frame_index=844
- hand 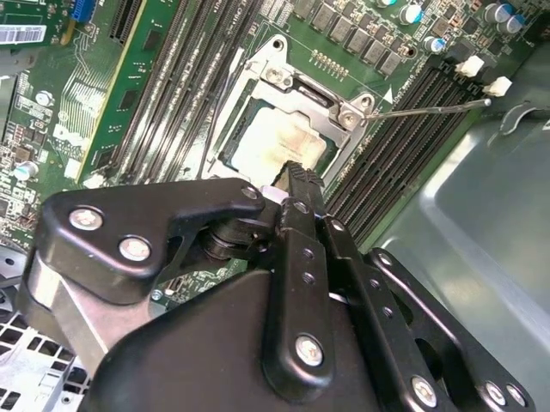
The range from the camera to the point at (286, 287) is 7.6 centimeters.
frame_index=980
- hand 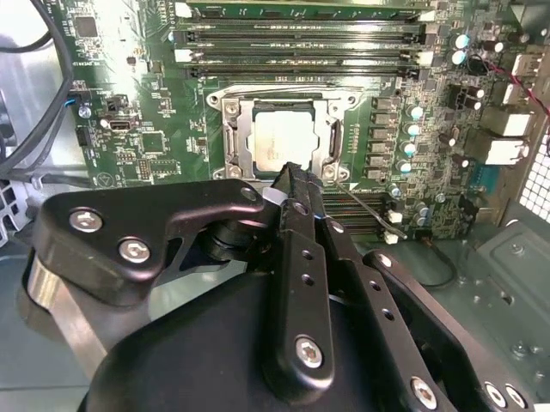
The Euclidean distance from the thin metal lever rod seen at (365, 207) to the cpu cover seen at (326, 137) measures 6.7 centimeters.
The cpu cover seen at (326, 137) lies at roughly 23.9 centimeters from the camera.
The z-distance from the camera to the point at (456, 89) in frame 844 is 18.0 centimeters.
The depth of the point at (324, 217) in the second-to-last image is 13.3 centimeters.
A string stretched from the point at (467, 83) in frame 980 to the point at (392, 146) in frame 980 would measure 6.3 centimeters.
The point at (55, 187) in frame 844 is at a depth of 20.0 centimeters.
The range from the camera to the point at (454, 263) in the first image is 16.9 centimeters.
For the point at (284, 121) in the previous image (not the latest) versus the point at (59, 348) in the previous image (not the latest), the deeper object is the point at (59, 348) in the previous image (not the latest).
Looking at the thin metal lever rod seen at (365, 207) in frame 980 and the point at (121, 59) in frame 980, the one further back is the thin metal lever rod seen at (365, 207) in frame 980.
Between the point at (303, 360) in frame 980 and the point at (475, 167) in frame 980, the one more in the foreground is the point at (303, 360) in frame 980.
